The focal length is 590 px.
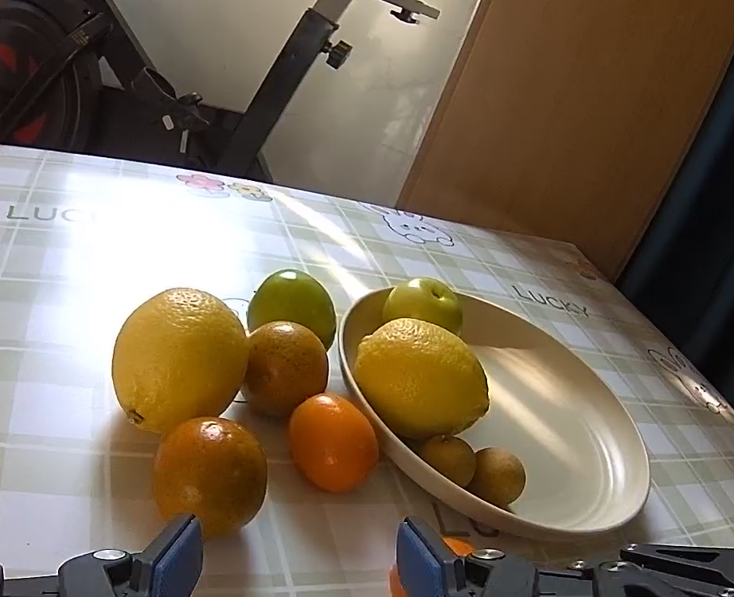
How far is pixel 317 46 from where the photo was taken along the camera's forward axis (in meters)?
0.972

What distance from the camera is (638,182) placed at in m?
0.698

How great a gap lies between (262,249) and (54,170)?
0.580 feet

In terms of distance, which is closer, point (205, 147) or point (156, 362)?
point (156, 362)

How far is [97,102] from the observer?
3.482 ft

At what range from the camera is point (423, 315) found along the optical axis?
1.062 feet

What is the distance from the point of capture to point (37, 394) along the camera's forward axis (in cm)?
22.0

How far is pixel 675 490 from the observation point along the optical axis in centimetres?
34.2

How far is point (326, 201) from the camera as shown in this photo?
0.535 metres

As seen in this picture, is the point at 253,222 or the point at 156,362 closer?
the point at 156,362

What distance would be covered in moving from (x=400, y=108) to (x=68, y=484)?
52.69 inches

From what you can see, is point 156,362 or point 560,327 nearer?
point 156,362

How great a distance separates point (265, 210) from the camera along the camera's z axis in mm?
467

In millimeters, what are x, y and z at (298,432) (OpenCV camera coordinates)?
(-27, 53, 232)

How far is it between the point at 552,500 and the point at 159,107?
814mm

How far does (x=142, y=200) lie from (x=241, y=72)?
3.351ft

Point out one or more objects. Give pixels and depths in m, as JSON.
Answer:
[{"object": "dark orange", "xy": [212, 473], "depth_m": 0.180}, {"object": "green fruit", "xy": [293, 306], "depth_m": 0.286}, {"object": "exercise bike", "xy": [126, 55], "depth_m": 1.002}]

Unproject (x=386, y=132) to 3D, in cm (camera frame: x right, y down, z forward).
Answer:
(5.4, -41.1, 144.0)
